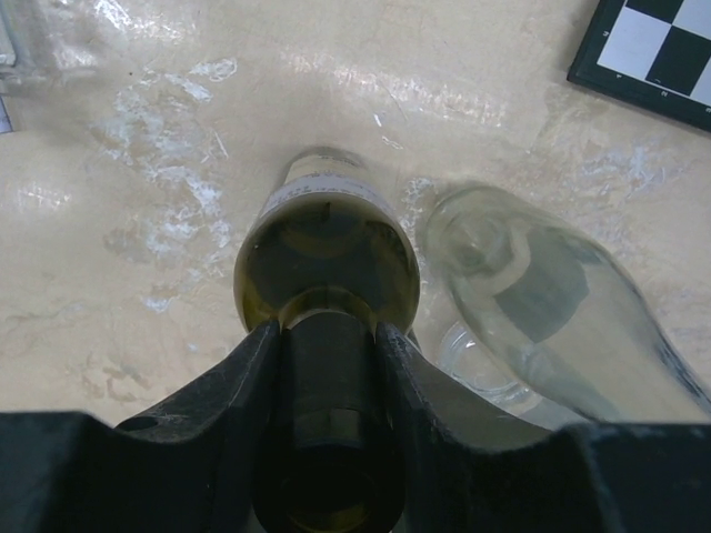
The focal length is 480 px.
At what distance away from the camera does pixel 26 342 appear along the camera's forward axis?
1.272ft

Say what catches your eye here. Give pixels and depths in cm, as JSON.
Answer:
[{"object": "chessboard", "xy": [708, 66], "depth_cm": 33.5}, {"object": "dark green wine bottle", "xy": [327, 250], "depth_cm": 16.3}]

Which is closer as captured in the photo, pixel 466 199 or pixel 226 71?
pixel 226 71

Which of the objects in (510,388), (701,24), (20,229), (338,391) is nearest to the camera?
(338,391)

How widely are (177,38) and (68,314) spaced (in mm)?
234

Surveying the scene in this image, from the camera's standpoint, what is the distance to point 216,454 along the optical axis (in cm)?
6.7

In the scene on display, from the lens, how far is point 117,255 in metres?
0.368

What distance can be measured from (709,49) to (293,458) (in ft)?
1.279

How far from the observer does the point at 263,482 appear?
94mm

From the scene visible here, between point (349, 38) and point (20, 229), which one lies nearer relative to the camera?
point (349, 38)

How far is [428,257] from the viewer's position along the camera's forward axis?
0.386m

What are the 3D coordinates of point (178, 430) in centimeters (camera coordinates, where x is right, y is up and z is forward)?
(-2.5, -2.4, 6.8)

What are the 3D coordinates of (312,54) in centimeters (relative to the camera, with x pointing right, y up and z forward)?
(-3.0, 14.5, 33.2)

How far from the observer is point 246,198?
0.361 m

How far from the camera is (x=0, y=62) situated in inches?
10.24

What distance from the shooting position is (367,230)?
16.8cm

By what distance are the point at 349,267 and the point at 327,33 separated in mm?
230

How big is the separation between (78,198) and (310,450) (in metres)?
0.340
